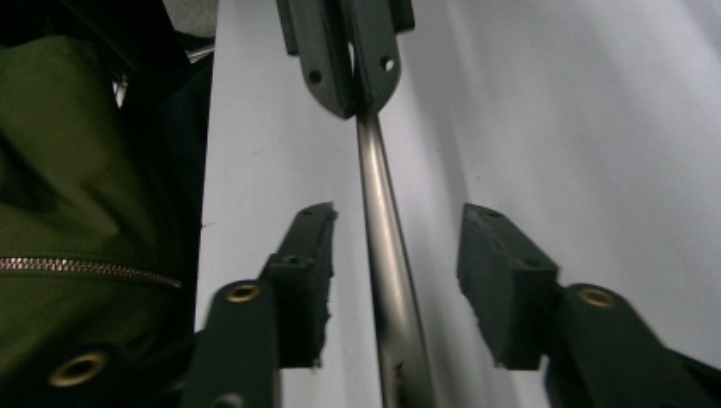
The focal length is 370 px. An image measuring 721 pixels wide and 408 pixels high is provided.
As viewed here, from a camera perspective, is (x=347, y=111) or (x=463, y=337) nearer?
(x=347, y=111)

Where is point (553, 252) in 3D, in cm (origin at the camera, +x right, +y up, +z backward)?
(7.0, -1.8, -13.4)

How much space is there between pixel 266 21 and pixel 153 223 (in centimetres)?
14.1

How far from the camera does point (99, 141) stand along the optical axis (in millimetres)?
225

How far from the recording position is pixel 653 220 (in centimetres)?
13.1

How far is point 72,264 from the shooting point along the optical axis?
191 mm

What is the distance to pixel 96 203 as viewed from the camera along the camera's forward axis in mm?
210

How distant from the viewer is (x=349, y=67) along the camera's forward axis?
9.4cm

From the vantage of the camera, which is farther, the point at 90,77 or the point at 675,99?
the point at 90,77

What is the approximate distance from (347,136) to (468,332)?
0.328 feet

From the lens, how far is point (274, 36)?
21.6cm

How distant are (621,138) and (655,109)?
0.019 meters

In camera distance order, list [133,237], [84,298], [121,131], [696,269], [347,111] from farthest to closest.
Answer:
[121,131], [133,237], [84,298], [696,269], [347,111]

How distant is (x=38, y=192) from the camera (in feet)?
0.680

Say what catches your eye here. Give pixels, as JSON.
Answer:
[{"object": "handle", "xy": [386, 237]}]

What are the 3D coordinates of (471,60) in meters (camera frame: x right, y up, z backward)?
(0.053, 0.069, -0.177)

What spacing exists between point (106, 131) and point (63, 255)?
0.271ft

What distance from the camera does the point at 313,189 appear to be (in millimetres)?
169
